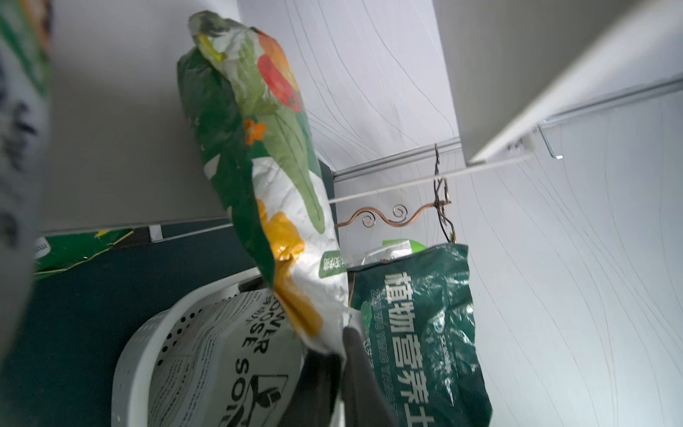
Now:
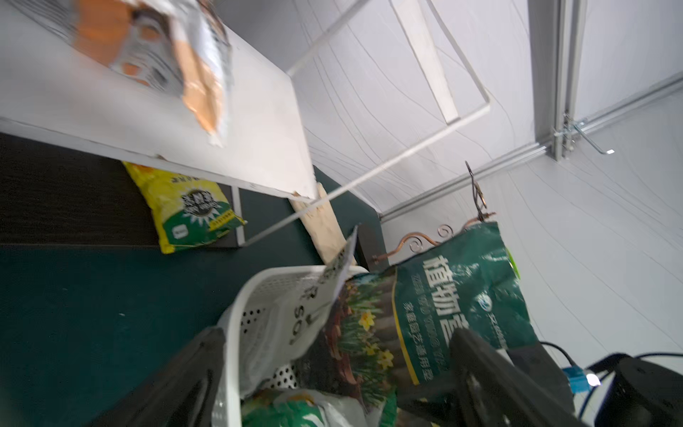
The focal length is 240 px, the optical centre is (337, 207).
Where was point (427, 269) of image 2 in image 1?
[388, 285]
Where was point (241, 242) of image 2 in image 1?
[157, 239]
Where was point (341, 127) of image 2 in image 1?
[303, 72]
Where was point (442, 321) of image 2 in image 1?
[394, 339]
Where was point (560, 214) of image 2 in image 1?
[499, 203]
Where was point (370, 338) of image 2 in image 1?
hidden
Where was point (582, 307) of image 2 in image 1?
[495, 286]
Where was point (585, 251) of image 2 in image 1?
[510, 240]
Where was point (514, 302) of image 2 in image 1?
[465, 325]
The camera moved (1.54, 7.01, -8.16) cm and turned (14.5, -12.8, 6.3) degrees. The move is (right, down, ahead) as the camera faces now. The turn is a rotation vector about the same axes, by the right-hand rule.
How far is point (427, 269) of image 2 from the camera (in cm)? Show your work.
Same point in image 1: (388, 285)
Lens distortion: small
With the camera's turn undone = (388, 285) rotated by (-14.5, 12.8, -6.3) degrees = (474, 360)
Parallax in y = 360 − 269 = 91 px
Pixels from centre = 360 − 207 = 153 px
Depth = (focal length × move down − pixels from centre × move ahead) ÷ parallax = (240 × 7.01 − 153 × (-8.16)) ÷ 91 = (1682.4 − (-1248.48)) ÷ 91 = 2930.88 ÷ 91 = 32.2 cm
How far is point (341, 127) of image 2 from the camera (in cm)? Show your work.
Same point in image 1: (303, 72)
Lens distortion: small, but non-square pixels can throw off triangulation
Estimated depth ≈ 60.1 cm
